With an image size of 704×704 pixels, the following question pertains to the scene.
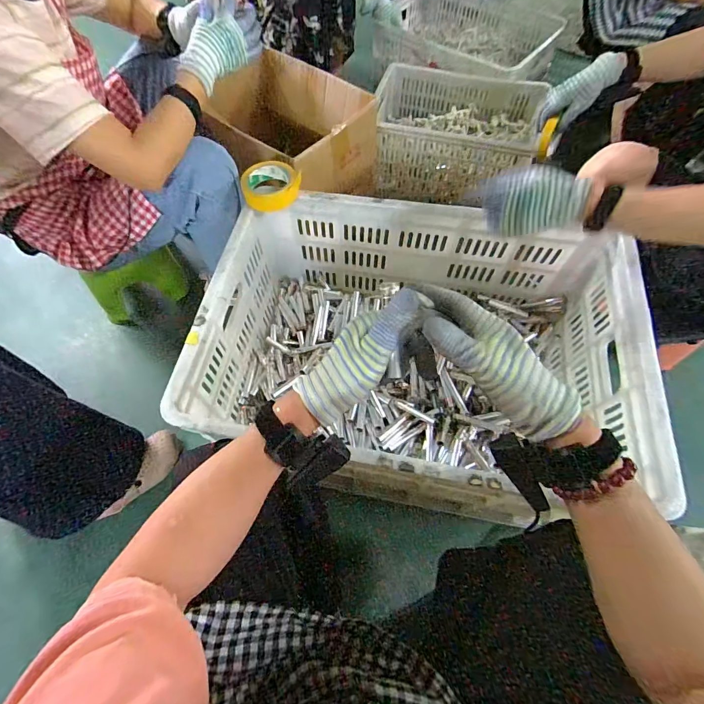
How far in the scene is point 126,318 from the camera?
101.6cm

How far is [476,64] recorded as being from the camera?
1.113 meters

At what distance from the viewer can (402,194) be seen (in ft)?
3.822

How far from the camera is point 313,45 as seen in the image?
3.404ft

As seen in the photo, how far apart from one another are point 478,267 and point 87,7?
0.943 m

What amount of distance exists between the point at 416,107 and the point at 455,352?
115.6 cm

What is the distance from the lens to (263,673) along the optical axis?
408 mm

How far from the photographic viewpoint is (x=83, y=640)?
0.859ft

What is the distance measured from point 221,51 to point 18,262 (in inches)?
34.66

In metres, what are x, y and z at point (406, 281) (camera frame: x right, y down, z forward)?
(0.120, -0.162, 0.871)

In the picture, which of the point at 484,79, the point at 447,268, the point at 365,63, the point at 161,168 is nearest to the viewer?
the point at 161,168

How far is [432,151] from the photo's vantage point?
3.470 feet

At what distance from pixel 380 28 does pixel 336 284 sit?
0.891m

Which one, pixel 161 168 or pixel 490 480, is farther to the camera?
pixel 161 168

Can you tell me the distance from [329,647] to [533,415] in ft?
1.134

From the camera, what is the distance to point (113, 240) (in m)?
0.736

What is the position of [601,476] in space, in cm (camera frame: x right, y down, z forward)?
(20.4, 10.1, 33.1)

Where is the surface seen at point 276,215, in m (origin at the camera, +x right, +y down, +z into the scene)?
(-0.150, -0.271, 0.744)

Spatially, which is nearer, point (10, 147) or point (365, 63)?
point (10, 147)

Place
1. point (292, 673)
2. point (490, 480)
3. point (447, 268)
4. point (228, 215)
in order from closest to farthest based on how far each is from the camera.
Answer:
point (292, 673), point (490, 480), point (228, 215), point (447, 268)

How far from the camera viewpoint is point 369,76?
1296mm

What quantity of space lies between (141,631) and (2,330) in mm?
1141

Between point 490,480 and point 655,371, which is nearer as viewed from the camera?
point 490,480
